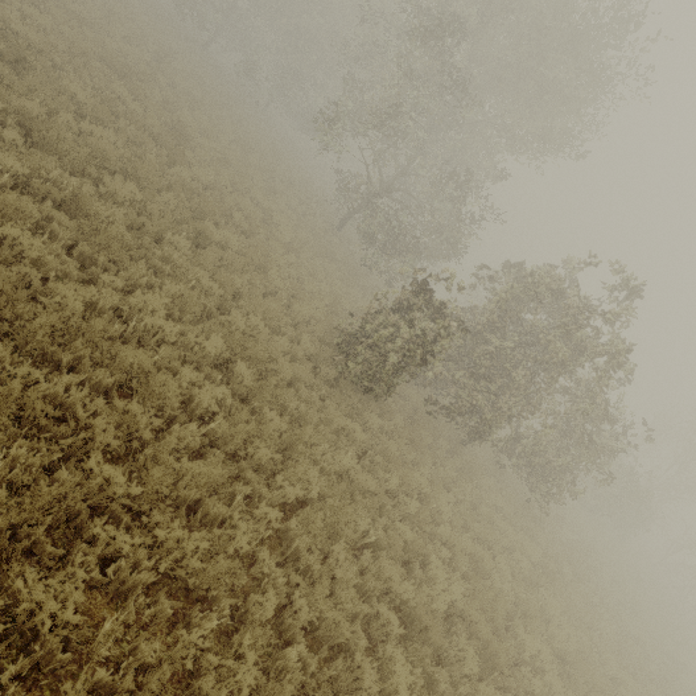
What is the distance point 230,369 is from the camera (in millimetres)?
8198

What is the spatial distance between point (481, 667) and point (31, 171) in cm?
1183

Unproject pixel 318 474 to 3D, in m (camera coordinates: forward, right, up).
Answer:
(7.59, -0.50, -2.30)

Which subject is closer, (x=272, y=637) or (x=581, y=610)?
(x=272, y=637)

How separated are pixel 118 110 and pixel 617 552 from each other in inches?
1243

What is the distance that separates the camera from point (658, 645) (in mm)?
16520

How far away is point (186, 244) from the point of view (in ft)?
32.3

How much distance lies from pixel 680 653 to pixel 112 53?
33.9 meters

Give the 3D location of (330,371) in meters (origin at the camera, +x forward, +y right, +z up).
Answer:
(10.75, -0.39, -0.62)

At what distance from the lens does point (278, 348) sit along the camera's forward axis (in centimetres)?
977

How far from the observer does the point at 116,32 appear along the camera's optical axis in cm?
1760

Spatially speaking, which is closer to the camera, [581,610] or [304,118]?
[581,610]

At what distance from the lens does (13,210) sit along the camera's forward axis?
6.48 meters

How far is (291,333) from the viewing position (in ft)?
36.8

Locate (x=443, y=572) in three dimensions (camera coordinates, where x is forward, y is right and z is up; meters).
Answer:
(8.06, 1.90, -4.44)

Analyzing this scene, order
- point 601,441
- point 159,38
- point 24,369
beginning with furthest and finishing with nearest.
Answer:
point 159,38 → point 601,441 → point 24,369

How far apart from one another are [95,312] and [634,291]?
13686mm

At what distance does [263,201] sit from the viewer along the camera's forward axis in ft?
55.9

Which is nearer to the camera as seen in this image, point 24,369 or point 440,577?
point 24,369

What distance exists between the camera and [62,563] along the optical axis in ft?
13.9

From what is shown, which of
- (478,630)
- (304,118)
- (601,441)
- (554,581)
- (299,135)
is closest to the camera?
(478,630)

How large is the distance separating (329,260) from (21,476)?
647 inches
